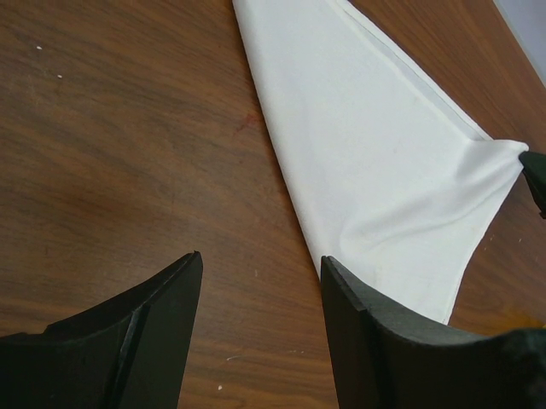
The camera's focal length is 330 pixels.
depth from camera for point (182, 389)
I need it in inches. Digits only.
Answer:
10.5
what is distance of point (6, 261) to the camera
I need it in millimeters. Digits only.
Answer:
195
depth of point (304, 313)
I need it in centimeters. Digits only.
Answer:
32.0
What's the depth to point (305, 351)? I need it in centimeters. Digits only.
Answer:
32.9
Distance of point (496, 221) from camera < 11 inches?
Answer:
nope
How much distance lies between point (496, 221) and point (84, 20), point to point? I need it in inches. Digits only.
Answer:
21.5
